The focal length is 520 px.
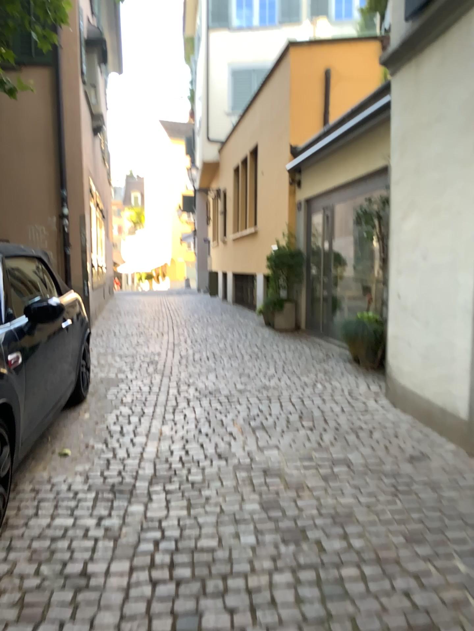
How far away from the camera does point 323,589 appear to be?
204 cm

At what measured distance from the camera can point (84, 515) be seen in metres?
2.66

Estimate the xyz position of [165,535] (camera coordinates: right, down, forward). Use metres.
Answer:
(-0.34, 1.08, 2.48)

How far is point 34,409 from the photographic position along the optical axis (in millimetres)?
3207

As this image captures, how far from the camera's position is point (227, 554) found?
2.30 m

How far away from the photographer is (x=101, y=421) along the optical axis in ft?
13.8

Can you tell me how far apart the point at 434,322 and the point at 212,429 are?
1825 millimetres

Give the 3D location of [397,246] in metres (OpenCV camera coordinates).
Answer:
(1.36, -0.52, 4.39)

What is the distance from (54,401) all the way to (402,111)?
3.51m

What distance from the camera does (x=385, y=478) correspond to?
3.04 meters

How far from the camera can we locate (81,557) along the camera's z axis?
2.29 m

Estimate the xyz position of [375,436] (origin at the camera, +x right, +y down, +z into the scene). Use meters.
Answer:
(1.00, 0.92, 3.76)

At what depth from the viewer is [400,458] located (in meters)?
3.34

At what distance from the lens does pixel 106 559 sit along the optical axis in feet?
7.47

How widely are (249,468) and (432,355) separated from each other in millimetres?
1598

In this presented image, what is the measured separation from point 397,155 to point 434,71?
2.56 ft

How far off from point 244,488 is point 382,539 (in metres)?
0.85

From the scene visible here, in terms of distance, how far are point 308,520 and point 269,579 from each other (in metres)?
0.51
